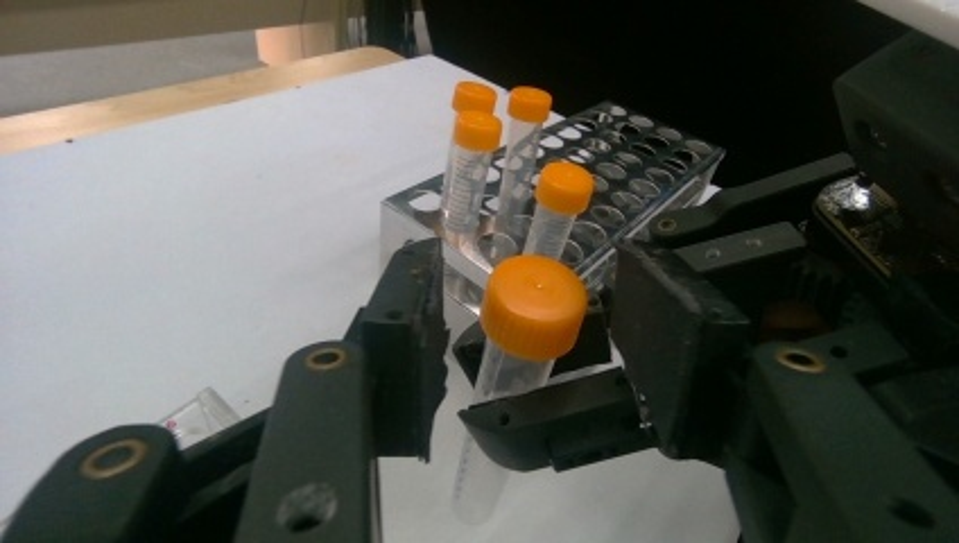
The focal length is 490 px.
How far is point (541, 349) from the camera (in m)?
0.103
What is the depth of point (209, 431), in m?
0.148
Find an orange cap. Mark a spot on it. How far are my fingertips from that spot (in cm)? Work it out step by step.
Where the fingertips would meet: at (524, 299), depth ≈ 11.2 cm
Orange cap: at (534, 299), depth ≈ 10.1 cm
Forward = object depth - fingertip depth = 10.1 - 11.2 = -1.1 cm
Right of the fingertips ≈ 0.1 cm
Down from the fingertips ≈ -0.1 cm
Straight-line distance = √(forward² + right² + down²) = √((-1.1)² + 0.1² + (-0.1)²) = 1.1 cm
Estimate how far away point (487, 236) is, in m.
0.237
